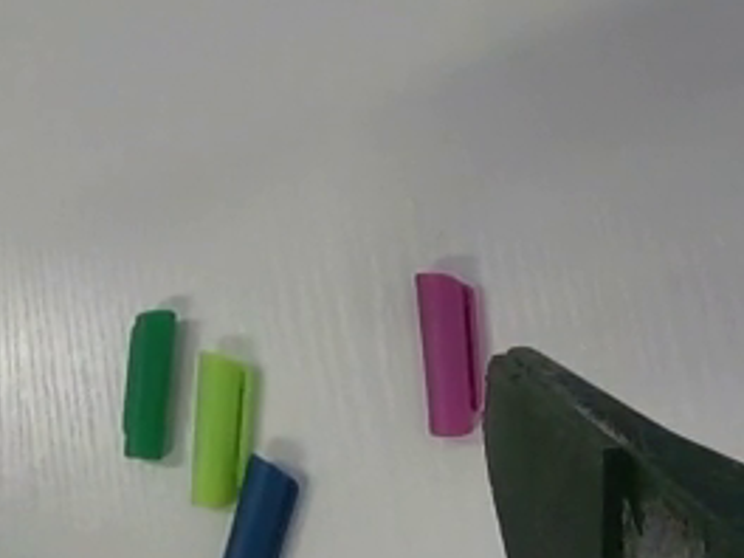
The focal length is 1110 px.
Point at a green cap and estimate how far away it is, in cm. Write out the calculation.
Location: (153, 328)
Endpoints: (145, 457), (153, 311)
Size in pixels = √((153 - 145)² + (457 - 311)²) = 146 px
True size ≈ 4.0 cm
Distance from the camera = focal length · true size / size in pixels = 1110 · 4.0 / 146 = 30.4 cm
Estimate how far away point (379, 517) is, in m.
0.284
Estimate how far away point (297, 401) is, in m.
0.300
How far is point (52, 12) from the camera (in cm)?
36.5
